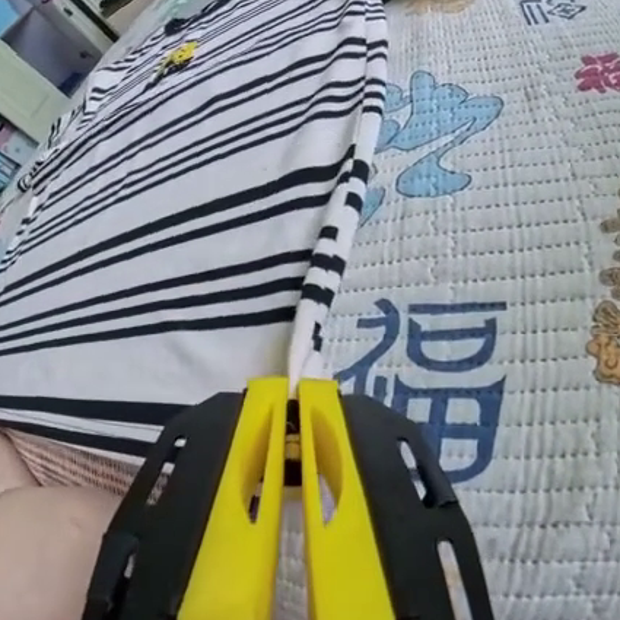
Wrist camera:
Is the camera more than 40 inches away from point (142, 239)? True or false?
false
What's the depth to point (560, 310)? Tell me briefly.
The camera is separated from point (560, 310) by 8.8 inches.
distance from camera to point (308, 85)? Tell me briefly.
In this image, the depth of point (308, 85) is roughly 15.6 inches.
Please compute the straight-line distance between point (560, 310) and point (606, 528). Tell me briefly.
Point (606, 528) lies at a distance from point (560, 310) of about 4.9 inches.
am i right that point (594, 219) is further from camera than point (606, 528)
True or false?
true
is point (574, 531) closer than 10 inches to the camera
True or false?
true
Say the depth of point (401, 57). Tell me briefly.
The z-distance from the camera to point (401, 57) is 15.6 inches.
